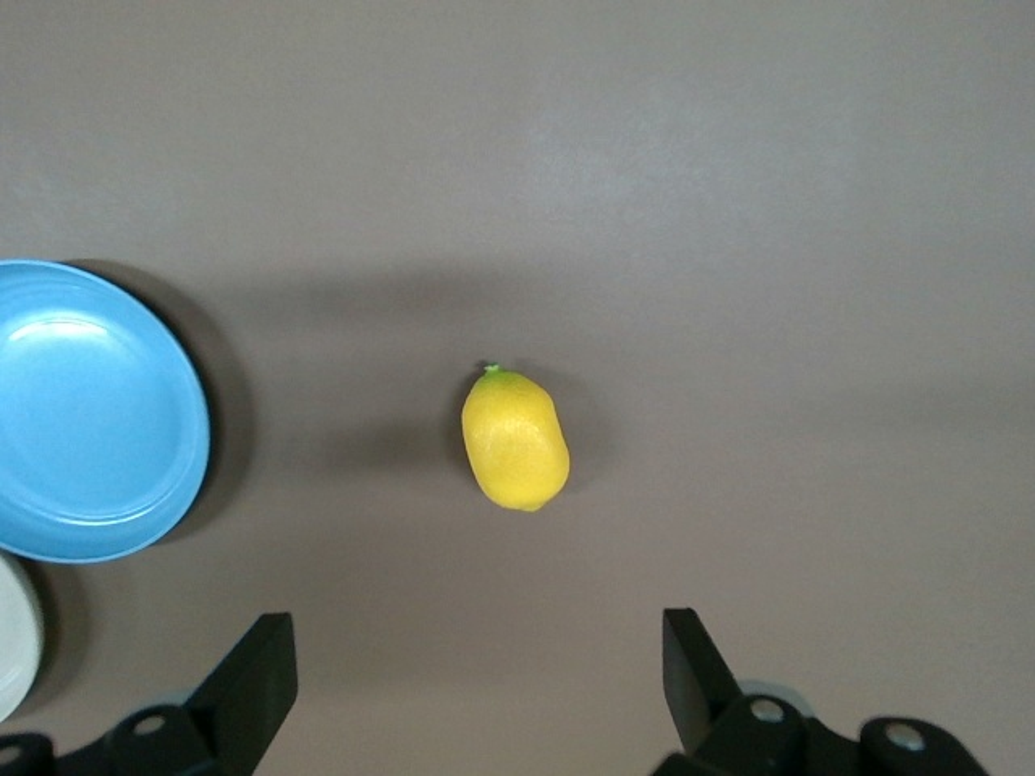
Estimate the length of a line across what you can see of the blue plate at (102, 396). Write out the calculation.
True span ≈ 18.7 cm
Opposite edges: (105, 280), (105, 560)
Span in pixels = 560 − 280 = 280 px
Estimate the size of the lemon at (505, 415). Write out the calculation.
True span ≈ 9.2 cm
Opposite edges: (490, 364), (535, 509)
Span in pixels = √((535 − 490)² + (509 − 364)²) = 152 px
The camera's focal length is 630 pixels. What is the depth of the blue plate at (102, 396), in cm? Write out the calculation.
Depth = focal length × true span / span in pixels = 630 × 18.7 / 280 = 42.1 cm
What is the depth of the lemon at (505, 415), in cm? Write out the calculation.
Depth = focal length × true span / span in pixels = 630 × 9.2 / 152 = 38.1 cm
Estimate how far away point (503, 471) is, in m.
0.36
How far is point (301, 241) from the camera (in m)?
0.39
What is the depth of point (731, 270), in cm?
38.8
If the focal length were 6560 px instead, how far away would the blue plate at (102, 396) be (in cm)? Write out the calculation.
Depth = focal length × true span / span in pixels = 6560 × 18.7 / 280 = 438.1 cm
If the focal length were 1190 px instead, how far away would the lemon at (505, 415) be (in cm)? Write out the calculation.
Depth = focal length × true span / span in pixels = 1190 × 9.2 / 152 = 72.0 cm
